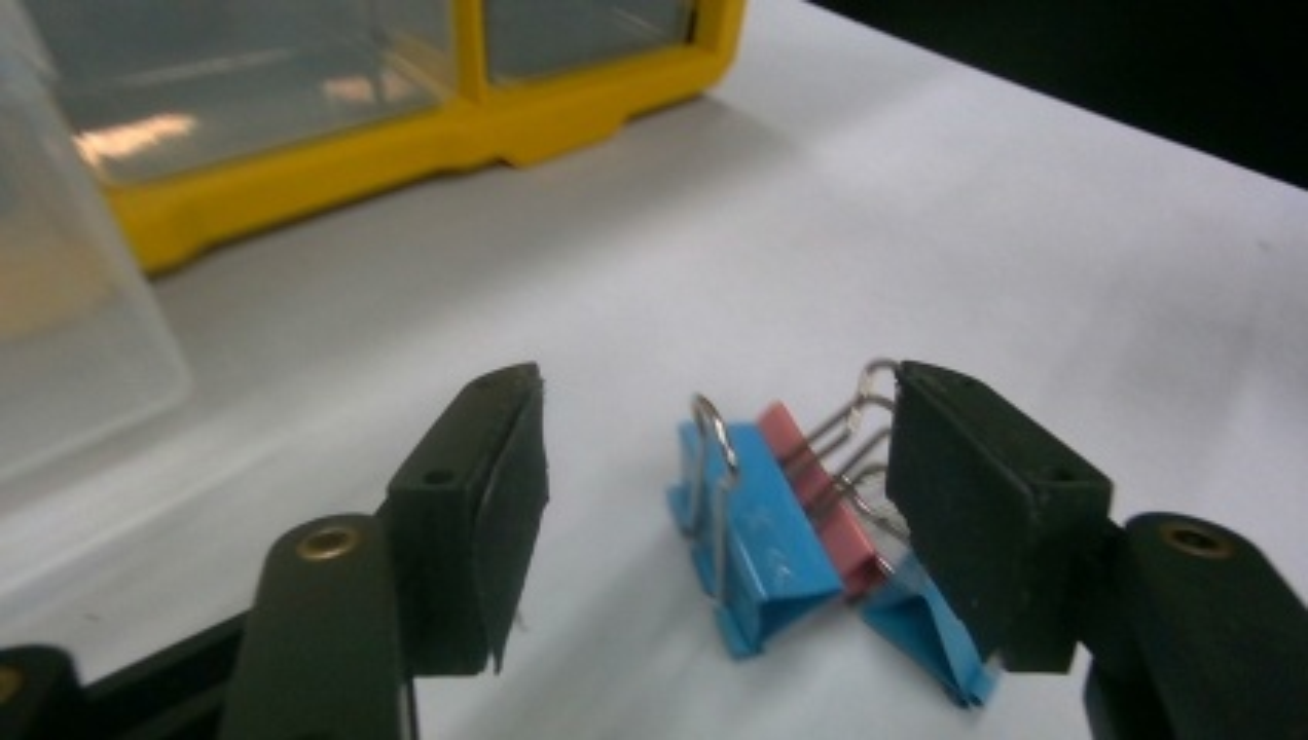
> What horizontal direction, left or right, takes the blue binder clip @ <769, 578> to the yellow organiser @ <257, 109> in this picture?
left
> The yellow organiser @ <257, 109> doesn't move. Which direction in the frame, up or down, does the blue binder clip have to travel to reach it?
up
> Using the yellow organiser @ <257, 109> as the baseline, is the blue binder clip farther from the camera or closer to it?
closer
